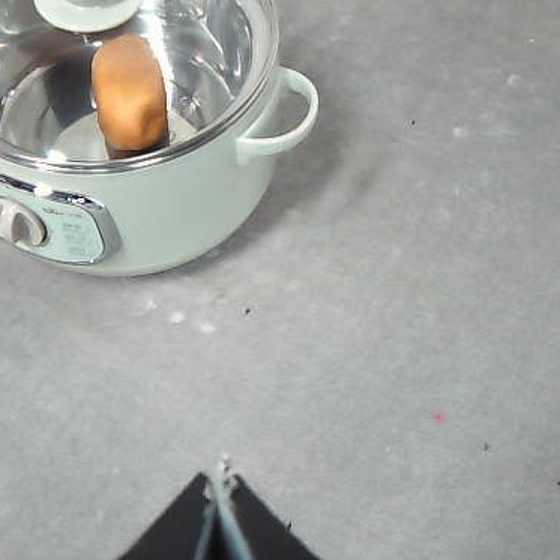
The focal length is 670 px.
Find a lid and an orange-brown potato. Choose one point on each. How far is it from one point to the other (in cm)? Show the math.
Lid: at (6, 74), depth ≈ 51.2 cm
Orange-brown potato: at (126, 72), depth ≈ 47.6 cm
Offset across the image ≈ 9.6 cm
Depth offset = 51.2 - 47.6 = 3.6 cm
Total distance = √(offset across the image² + depth offset²) = √(9.6² + 3.6²) = 10.3 cm
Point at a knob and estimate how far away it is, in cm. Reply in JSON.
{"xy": [20, 227], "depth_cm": 44.4}
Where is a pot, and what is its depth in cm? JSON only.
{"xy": [89, 209], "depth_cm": 42.6}
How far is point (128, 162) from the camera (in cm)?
40.7
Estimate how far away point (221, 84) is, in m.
0.536
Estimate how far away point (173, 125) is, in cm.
54.8
